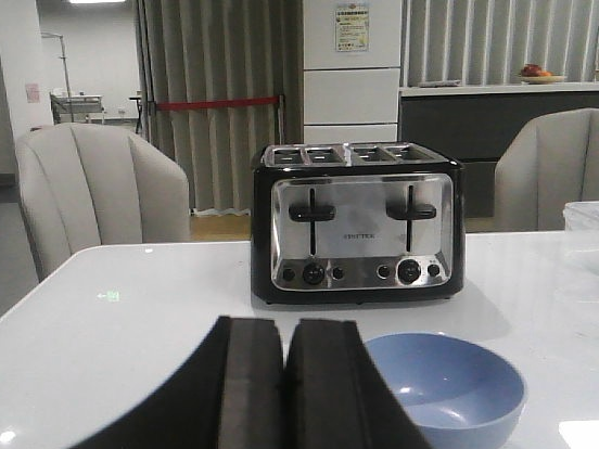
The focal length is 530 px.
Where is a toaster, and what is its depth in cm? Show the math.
Pixel: (357, 222)
Edge pixels: (252, 225), (462, 220)
Size in the image = sqrt((462 - 252)**2 + (225 - 220)**2) = 210 px
Physical size ~ 25.2 cm
Distance from the camera = focal length * physical size / size in the image = 530 * 25.2 / 210 = 63.6 cm
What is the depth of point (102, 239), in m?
1.631
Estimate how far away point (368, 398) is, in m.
0.088
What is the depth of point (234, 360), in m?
0.097
